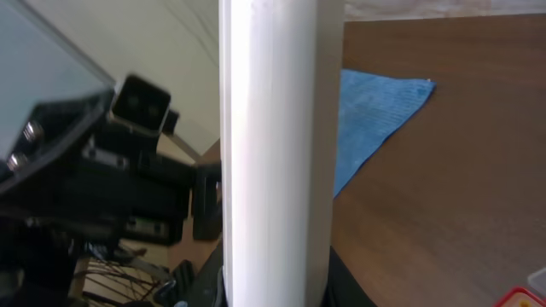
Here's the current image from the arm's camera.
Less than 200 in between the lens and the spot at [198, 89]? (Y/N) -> Y
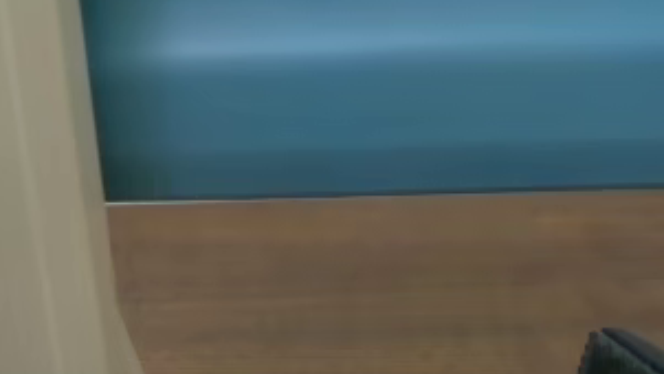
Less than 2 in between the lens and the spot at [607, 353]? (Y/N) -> N
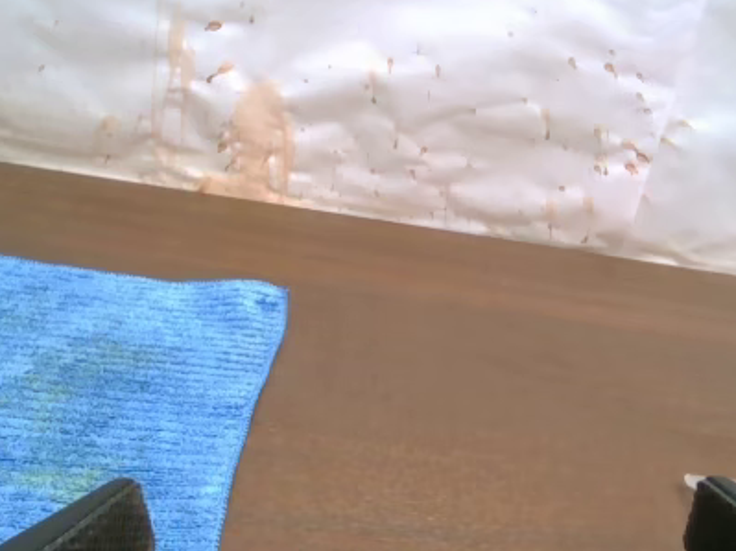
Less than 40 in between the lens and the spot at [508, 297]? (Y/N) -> Y
